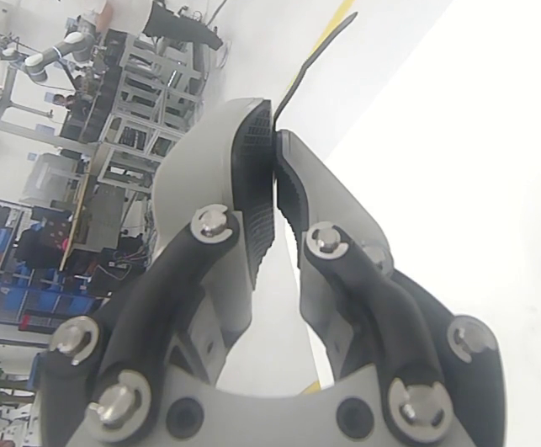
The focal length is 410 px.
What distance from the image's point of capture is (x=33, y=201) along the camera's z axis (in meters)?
4.472

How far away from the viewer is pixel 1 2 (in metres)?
5.221

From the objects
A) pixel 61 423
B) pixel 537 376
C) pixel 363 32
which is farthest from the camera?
pixel 363 32

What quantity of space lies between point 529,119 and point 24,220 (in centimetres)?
555.4

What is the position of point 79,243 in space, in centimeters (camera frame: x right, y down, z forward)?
(-192.8, 20.3, 418.4)

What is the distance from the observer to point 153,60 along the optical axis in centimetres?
373.6

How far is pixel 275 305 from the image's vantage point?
2.073 metres

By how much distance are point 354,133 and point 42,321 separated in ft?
18.472

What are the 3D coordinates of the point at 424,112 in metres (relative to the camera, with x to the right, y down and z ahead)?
(0.199, -0.140, 0.499)

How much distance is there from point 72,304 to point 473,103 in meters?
5.653

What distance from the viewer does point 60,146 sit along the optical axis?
4183 millimetres

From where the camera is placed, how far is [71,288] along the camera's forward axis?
200.26 inches

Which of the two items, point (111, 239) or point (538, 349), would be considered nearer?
point (538, 349)

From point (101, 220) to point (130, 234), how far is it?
413mm

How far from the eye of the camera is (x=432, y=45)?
498mm

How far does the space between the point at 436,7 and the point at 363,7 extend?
50.9cm

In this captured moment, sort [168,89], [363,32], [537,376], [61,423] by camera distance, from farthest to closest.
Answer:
[168,89] → [363,32] → [537,376] → [61,423]

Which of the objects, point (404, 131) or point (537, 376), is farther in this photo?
point (404, 131)

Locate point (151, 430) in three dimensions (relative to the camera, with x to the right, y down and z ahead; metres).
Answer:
(-0.018, 0.031, 0.067)

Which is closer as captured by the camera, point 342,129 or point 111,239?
point 342,129

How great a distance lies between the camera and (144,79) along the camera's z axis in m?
3.646

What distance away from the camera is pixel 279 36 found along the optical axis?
8.577 feet

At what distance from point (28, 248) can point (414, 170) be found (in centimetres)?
516.6
